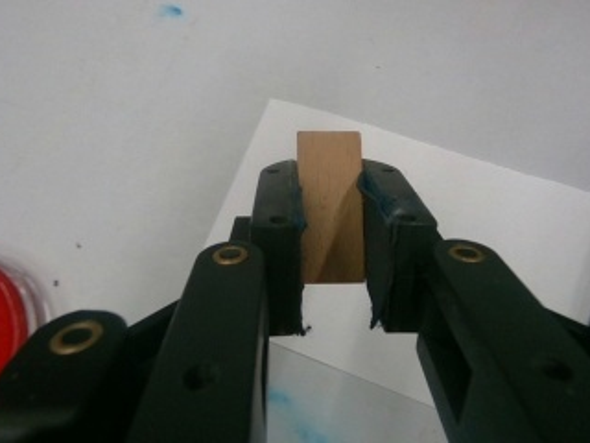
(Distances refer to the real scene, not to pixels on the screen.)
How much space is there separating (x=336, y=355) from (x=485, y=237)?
0.078 metres

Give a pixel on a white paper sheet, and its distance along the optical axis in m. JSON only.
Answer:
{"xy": [506, 222], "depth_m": 0.163}

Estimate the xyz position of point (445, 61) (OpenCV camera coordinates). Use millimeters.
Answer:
(70, -74, 184)

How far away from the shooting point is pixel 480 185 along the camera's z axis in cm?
16.8

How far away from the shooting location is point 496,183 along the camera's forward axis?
16.8 centimetres

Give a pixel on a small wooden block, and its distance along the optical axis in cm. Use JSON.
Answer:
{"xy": [330, 203], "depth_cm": 10.3}

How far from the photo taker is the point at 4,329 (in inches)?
6.26

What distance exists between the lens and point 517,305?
0.063 meters

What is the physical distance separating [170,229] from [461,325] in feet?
0.460

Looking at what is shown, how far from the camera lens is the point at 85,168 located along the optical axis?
18.8 centimetres

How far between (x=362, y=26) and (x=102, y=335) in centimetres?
18.3

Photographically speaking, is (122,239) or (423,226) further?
(122,239)

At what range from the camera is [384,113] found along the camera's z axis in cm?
18.0

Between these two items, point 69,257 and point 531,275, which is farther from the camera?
point 69,257

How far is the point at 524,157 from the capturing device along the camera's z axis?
6.65 inches

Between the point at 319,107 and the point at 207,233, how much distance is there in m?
0.076

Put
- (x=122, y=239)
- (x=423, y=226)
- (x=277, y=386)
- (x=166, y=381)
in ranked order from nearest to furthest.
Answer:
(x=166, y=381)
(x=423, y=226)
(x=277, y=386)
(x=122, y=239)

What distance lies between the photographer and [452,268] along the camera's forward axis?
0.073 meters

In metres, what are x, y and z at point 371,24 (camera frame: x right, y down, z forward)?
(0.037, -0.095, 0.192)
